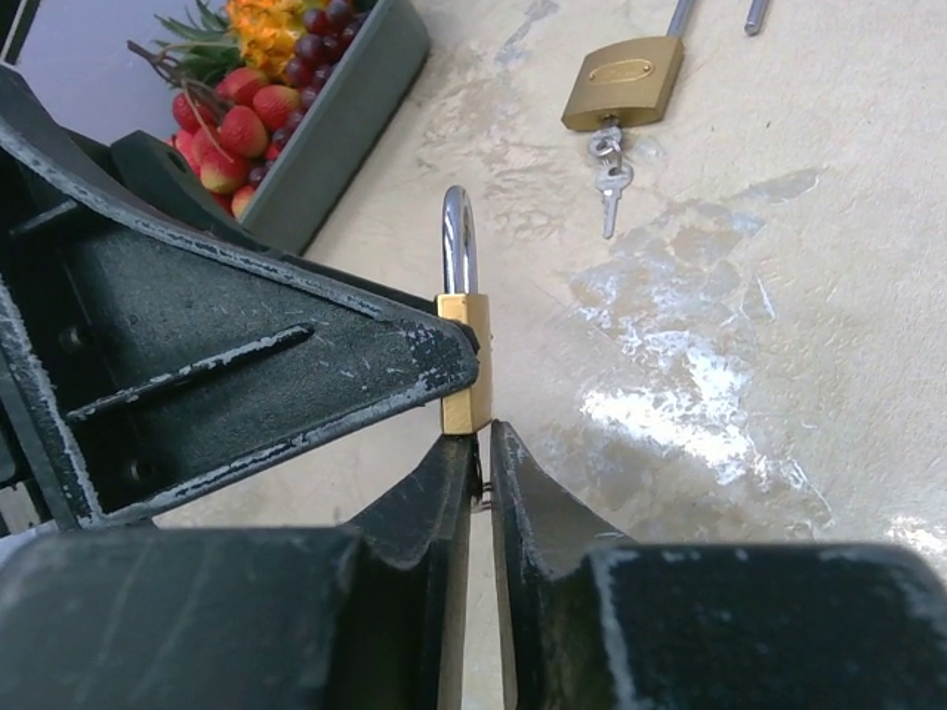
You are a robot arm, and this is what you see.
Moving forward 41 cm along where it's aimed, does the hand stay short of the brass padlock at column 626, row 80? no
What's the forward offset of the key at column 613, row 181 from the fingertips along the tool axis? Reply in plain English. The along-axis distance from the fingertips to the key at column 613, row 181 works out to 18.3 cm.
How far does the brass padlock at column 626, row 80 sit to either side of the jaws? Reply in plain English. The sideways correction needed to align the end effector with the brass padlock at column 626, row 80 is 7.5 cm to the right.
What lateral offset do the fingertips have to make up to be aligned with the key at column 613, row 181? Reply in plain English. In the left-right direction, the key at column 613, row 181 is displaced from the claw by 6.7 cm to the right.
